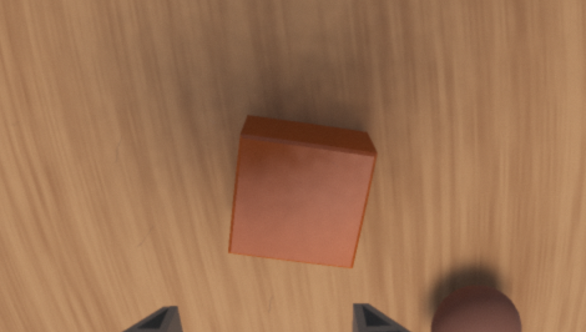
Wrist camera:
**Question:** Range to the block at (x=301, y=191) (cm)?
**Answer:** 16.9 cm.

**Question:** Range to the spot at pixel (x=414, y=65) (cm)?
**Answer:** 18.2 cm.

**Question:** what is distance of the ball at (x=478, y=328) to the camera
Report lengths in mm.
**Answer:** 181 mm.

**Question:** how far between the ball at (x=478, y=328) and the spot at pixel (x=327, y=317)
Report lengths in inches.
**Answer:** 2.7 in.

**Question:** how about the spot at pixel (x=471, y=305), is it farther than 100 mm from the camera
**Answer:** Yes.

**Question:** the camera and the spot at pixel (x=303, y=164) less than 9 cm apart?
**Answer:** No.

